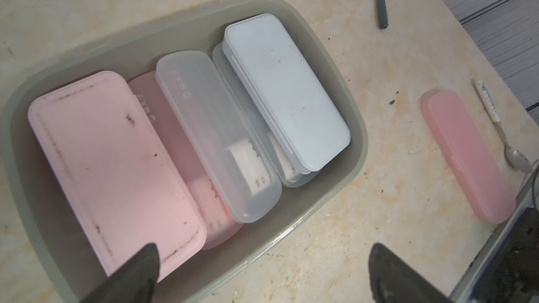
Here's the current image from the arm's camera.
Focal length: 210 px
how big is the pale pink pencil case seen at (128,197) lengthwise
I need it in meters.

Approximately 0.200m

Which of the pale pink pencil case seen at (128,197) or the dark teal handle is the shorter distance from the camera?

The pale pink pencil case

